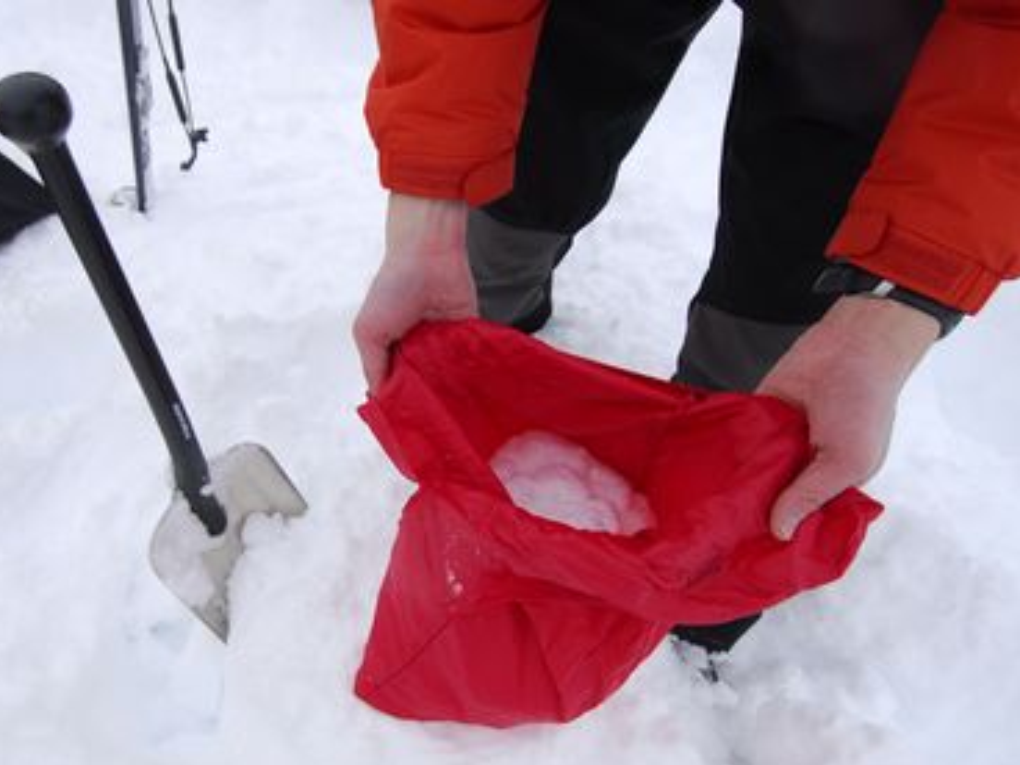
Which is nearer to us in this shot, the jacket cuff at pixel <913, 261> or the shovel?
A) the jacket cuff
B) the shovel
A)
